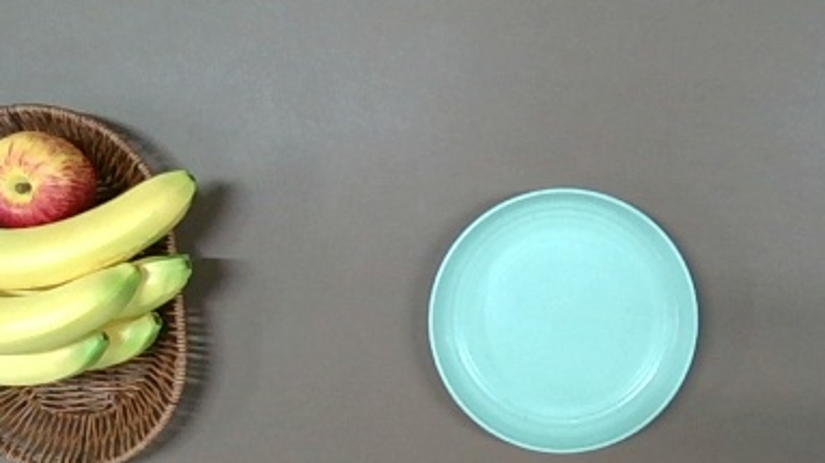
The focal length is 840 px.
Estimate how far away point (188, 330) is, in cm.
65.5
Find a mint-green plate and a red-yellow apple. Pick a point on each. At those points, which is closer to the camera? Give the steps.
Mint-green plate: pixel (565, 296), depth ≈ 63.7 cm
Red-yellow apple: pixel (33, 177), depth ≈ 57.3 cm
Depths: 57.3 < 63.7
Answer: red-yellow apple
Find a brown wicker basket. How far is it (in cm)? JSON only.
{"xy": [91, 423], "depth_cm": 66.0}
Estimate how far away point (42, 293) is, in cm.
56.6
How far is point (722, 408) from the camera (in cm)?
64.9
